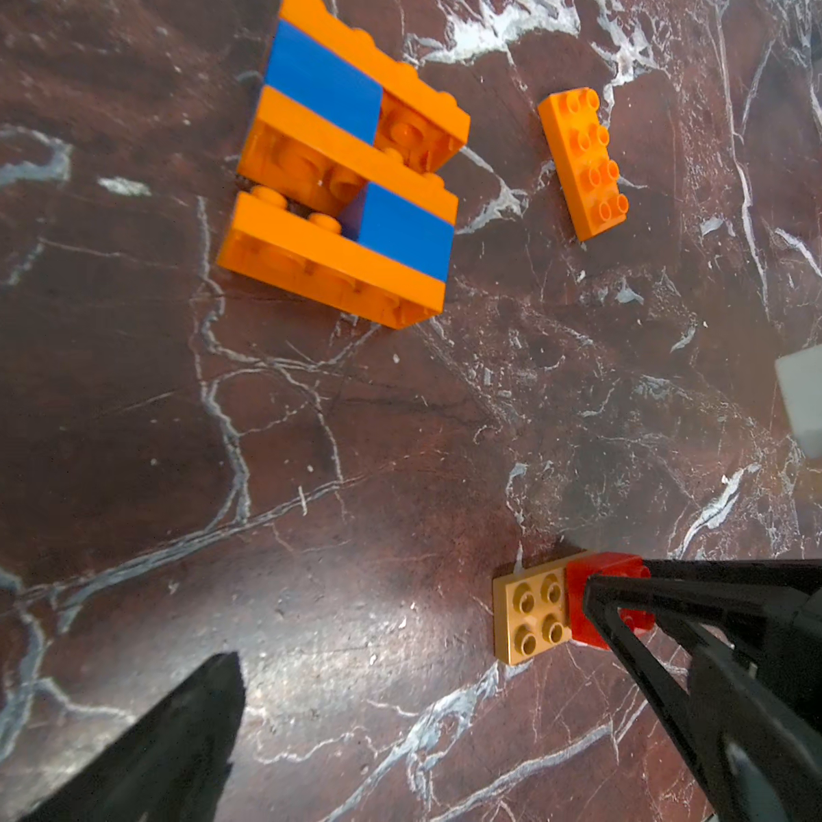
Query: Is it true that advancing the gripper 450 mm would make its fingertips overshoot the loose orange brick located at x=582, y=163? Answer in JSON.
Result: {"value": true}
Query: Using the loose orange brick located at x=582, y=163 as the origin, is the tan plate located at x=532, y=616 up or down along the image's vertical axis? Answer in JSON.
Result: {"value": "down"}
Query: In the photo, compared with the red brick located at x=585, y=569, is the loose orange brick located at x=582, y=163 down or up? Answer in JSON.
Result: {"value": "up"}
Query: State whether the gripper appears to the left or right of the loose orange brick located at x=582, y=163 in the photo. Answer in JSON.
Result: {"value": "left"}
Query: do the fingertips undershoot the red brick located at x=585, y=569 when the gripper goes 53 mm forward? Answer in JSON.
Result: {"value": true}
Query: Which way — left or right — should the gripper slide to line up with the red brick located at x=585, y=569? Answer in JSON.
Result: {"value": "right"}
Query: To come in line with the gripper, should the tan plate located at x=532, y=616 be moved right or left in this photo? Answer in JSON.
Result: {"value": "left"}
